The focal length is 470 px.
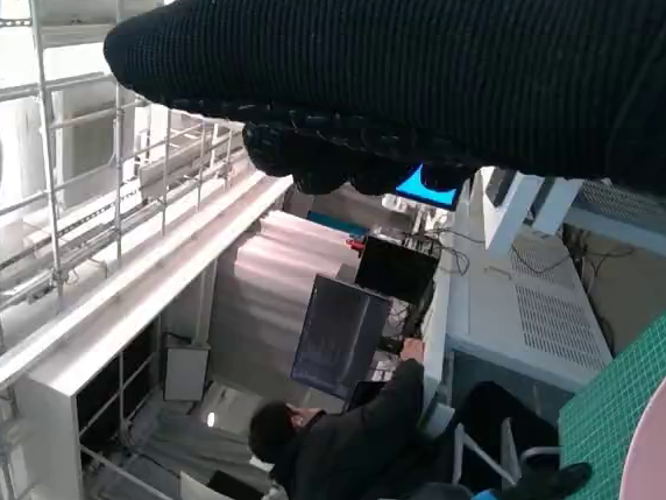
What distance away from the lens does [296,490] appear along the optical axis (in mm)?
1237

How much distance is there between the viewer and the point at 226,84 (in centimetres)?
7.4

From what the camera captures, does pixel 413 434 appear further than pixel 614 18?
Yes

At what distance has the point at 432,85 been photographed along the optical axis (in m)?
0.063

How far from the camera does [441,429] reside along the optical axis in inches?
53.45

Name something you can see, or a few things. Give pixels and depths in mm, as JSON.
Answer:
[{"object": "seated person", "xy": [345, 438], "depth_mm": 1246}]

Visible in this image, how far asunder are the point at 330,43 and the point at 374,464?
4.223 feet

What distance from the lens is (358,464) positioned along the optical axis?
3.948ft

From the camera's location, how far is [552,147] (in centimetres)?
6.1

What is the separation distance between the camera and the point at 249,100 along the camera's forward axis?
0.075 metres

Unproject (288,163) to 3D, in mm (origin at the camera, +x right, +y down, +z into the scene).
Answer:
(-10, -19, 104)

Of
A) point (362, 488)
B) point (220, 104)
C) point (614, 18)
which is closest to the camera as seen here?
point (614, 18)

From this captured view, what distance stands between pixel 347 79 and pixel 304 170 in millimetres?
41

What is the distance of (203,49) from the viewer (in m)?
0.072

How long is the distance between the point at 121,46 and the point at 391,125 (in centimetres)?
4.9

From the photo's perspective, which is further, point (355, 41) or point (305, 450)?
point (305, 450)

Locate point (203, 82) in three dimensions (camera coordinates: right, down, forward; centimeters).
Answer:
(-2.1, -2.7, 7.5)
